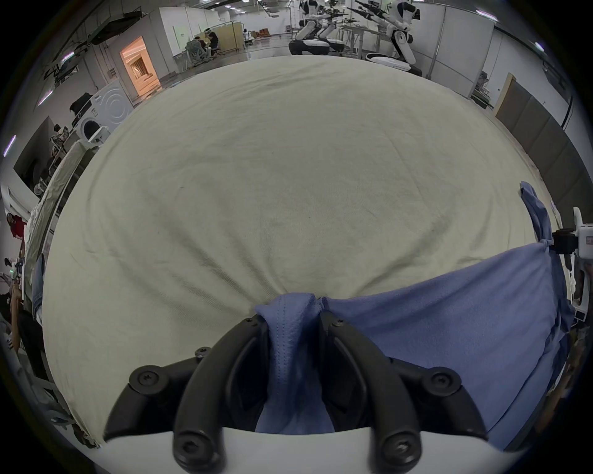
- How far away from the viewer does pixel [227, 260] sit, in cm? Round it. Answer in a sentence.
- In this image, the depth of pixel [227, 260] is roughly 11 cm.
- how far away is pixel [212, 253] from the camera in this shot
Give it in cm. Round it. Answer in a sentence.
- The estimated depth of pixel [212, 253] from the camera is 11 cm.
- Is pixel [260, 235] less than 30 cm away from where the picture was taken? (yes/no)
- yes
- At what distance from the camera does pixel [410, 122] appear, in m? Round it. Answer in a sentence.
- The z-distance from the camera to pixel [410, 122] is 0.18 m.
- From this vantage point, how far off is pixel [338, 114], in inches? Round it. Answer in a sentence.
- The distance between the lens and pixel [338, 114] is 7 in.
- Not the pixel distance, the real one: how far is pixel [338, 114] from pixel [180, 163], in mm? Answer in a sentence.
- The Euclidean distance from pixel [338, 114] to pixel [180, 163] measures 199 mm.
